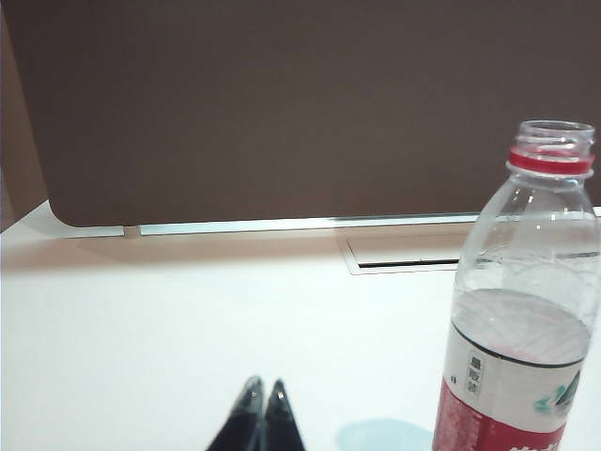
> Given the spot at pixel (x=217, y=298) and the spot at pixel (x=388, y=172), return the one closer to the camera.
the spot at pixel (x=217, y=298)
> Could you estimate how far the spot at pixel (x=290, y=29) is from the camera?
52.6 cm
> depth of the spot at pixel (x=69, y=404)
33.6 cm
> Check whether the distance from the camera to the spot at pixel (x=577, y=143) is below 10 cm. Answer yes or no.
no
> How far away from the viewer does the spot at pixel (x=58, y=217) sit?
61.3 cm
